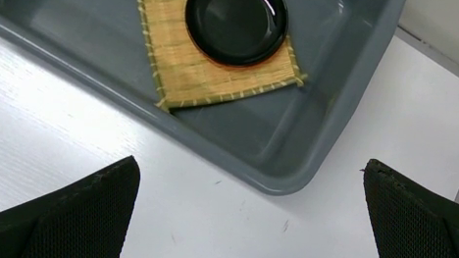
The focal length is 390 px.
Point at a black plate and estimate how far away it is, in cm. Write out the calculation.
Pixel: (235, 11)
Opposite edges: (185, 16), (286, 16)
Size in pixels = 286 - 185 = 101 px
Real size ≈ 14.9 cm
Distance from the camera = focal length · real size / size in pixels = 390 · 14.9 / 101 = 57.5 cm
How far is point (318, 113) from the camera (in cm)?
50.3
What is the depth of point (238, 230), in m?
0.55
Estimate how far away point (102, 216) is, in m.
0.12
